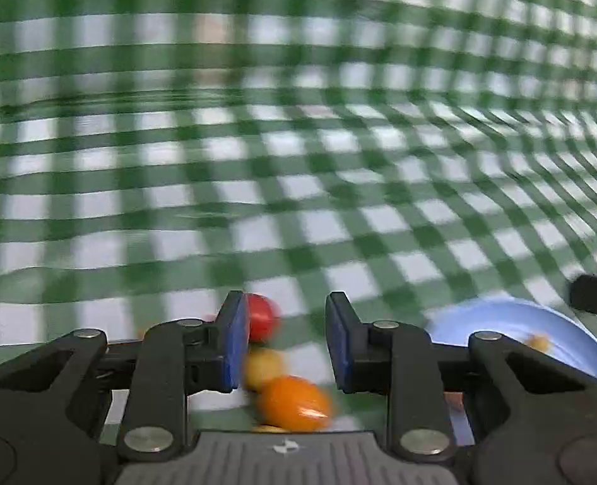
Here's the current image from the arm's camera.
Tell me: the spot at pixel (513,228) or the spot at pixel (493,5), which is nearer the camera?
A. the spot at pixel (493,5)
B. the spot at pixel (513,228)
B
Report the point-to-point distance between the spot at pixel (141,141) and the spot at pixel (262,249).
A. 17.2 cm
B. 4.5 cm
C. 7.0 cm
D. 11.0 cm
A
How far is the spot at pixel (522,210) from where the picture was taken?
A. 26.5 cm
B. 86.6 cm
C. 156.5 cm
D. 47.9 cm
D
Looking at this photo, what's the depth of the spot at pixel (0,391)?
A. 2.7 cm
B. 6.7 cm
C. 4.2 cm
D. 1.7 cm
B
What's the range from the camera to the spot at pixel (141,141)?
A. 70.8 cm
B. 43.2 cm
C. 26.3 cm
B
